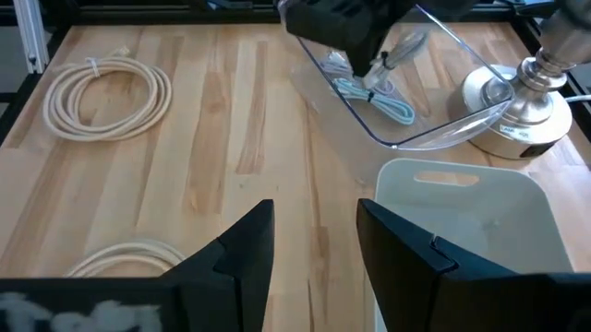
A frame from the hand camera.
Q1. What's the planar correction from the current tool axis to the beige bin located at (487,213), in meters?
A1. In the end effector's frame, pointing the fingers straight at the beige bin located at (487,213) calls for a shift of 0.183 meters right and 0.094 meters down.

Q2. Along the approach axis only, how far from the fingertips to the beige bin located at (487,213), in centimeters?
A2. 16.6 centimeters more.

